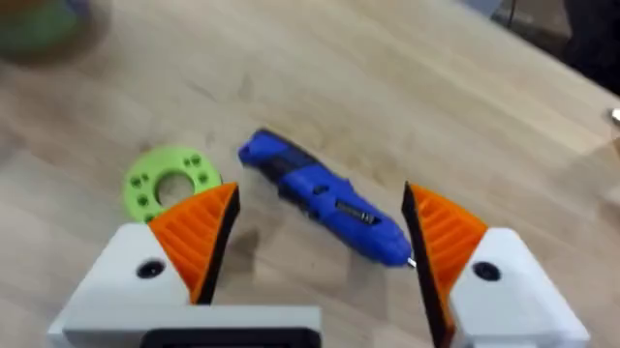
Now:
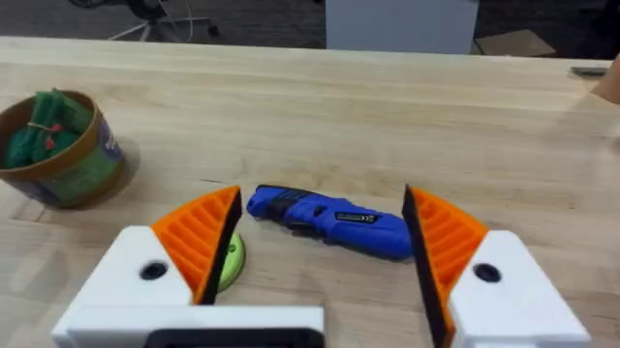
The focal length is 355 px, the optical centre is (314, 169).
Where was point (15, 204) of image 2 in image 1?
out of view
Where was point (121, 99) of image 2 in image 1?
out of view
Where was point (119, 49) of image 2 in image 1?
out of view
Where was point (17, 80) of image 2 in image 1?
out of view
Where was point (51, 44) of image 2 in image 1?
out of view
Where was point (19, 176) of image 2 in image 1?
out of view
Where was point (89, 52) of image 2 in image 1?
out of view
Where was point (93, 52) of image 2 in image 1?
out of view
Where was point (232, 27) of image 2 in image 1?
out of view
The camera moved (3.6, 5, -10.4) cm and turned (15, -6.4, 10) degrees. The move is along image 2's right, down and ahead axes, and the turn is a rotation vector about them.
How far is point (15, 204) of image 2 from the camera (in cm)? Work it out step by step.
In image 1: out of view, so can't triangulate
Depth by eye ≈ 45.4 cm
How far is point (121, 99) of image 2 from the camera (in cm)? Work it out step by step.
In image 1: out of view, so can't triangulate
Depth by eye ≈ 54.7 cm
